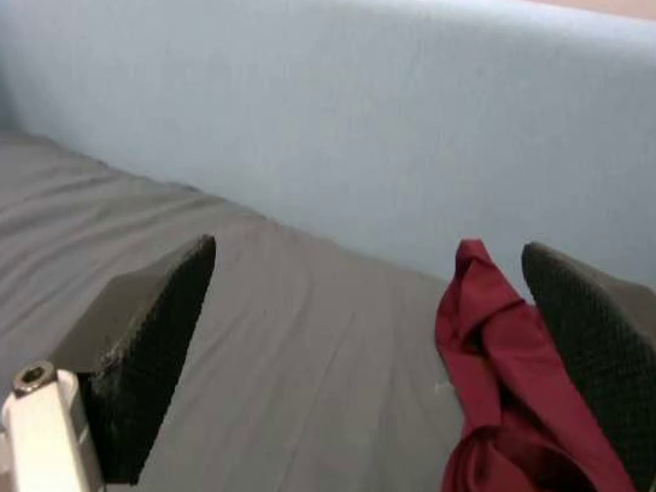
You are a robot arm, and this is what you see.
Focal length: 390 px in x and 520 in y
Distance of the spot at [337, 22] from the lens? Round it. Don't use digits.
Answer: sixty-seven centimetres
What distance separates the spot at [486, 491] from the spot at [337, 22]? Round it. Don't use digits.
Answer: fifty-eight centimetres
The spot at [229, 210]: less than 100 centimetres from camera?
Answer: yes
